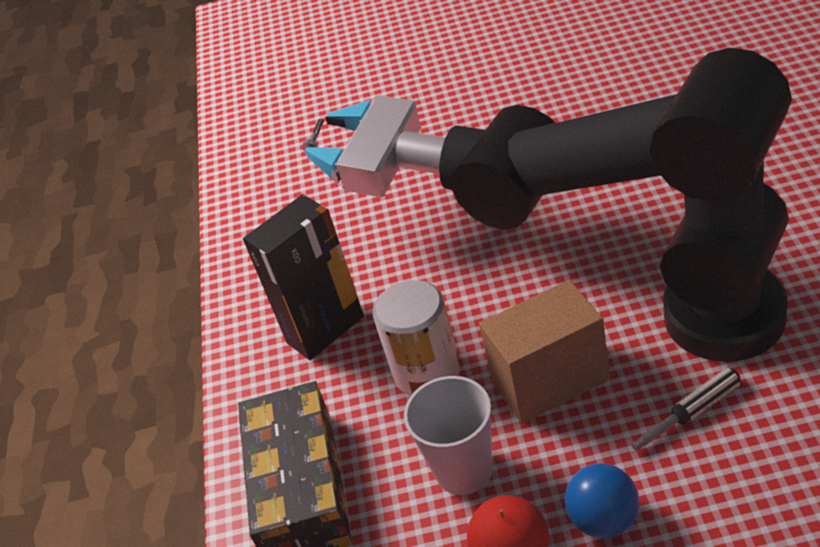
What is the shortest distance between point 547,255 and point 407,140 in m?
0.212

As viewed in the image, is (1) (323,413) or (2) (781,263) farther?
(2) (781,263)

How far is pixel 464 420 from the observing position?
1059 mm

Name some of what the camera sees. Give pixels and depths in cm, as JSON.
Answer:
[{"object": "can", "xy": [416, 334], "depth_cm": 107.0}, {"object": "screwdriver", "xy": [694, 404], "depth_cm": 104.5}]

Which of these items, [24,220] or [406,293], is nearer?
[406,293]

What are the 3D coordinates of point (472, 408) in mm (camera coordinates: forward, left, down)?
(1040, -61, 130)

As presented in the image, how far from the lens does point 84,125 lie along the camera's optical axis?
3334 millimetres

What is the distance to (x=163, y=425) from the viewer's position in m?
2.396

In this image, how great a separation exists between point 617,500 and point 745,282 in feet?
0.793

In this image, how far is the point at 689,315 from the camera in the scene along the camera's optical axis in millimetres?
1104

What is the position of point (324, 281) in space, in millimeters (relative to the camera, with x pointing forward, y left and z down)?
(1171, 94, 9)

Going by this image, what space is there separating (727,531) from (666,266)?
25.5cm

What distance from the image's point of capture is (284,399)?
1.099 meters

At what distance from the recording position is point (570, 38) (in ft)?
5.112

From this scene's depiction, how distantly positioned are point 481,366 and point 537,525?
0.816 ft

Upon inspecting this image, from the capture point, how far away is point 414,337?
1.072 meters

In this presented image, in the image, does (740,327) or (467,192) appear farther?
(467,192)

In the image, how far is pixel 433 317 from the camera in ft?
3.519
